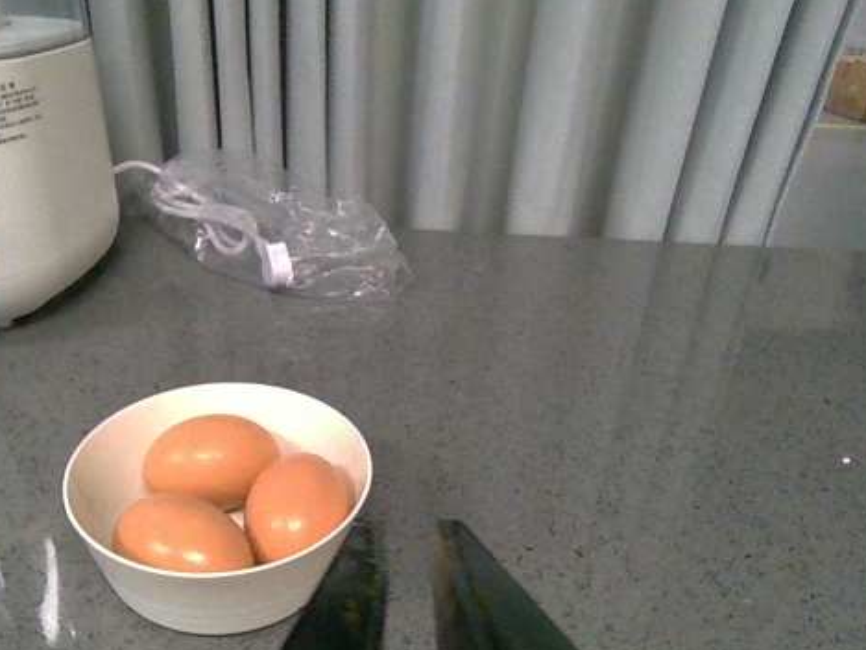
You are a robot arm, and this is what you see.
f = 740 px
### How far must the end effector move forward until its tips are level with the white bowl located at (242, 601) in centimetres?
~10.4 cm

### What vertical offset, in the gripper frame, lies between the white bowl and the gripper's approach axis in centimetres?
12.4 cm down

### From the tips of the fingers, how far forward along the approach axis is the egg located at (176, 532) in centimetres?
~12.2 cm

### Is the white bowl left or right of the gripper, and by how much in centimetres?
3.9 cm left

### Does the egg located at (176, 532) lie on the left-hand or right-hand side of the gripper?
left

